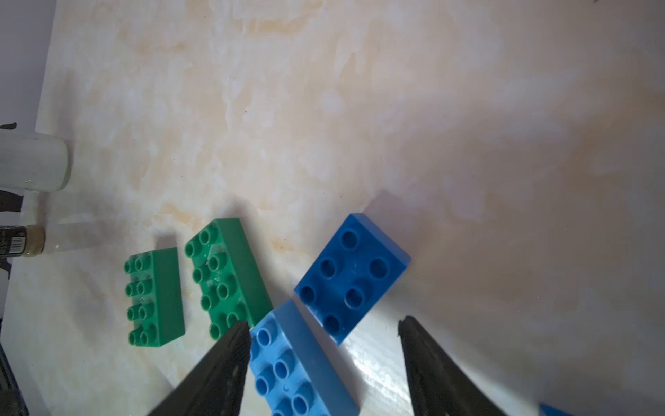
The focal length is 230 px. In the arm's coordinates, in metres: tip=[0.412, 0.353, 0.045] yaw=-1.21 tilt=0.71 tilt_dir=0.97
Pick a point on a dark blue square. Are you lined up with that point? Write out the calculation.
Dark blue square: at (350, 277)
Where the gripper would land if lowered straight down: (339, 323)
Offset right in the picture ≈ 0.005 m
Offset up in the picture ≈ 0.019 m
Picture right, in the arm's axes = (cos(yaw), sin(yaw)) = (cos(-1.21), sin(-1.21)) = (0.353, -0.936)
Picture up, in the arm's axes = (-sin(yaw), cos(yaw)) = (0.936, 0.353)
Move = offset right × picture right + offset up × picture up = 0.005 × (0.353, -0.936) + 0.019 × (0.936, 0.353) = (0.020, 0.002) m
Target = tip + move = (0.412, 0.353) + (0.020, 0.002) = (0.432, 0.355) m
Distance to move = √(0.020² + 0.002²) = 0.02010 m
Lined up (within 0.02 m)? 0.02010 ≥ 0.02, so no
